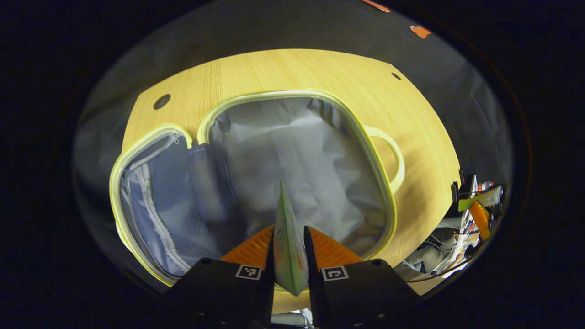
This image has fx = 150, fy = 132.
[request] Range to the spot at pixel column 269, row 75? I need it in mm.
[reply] The z-distance from the camera to the spot at pixel column 269, row 75 is 270 millimeters.
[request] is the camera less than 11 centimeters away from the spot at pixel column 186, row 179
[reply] no
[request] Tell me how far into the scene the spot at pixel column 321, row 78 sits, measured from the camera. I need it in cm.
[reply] The spot at pixel column 321, row 78 has a depth from the camera of 29.1 centimeters.
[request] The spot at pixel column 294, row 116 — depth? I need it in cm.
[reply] The distance between the lens and the spot at pixel column 294, row 116 is 22.3 centimeters.
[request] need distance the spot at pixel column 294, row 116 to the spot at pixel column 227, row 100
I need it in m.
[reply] Going straight from the spot at pixel column 294, row 116 to the spot at pixel column 227, row 100 covers 0.108 meters.
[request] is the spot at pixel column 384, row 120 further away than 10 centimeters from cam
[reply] yes
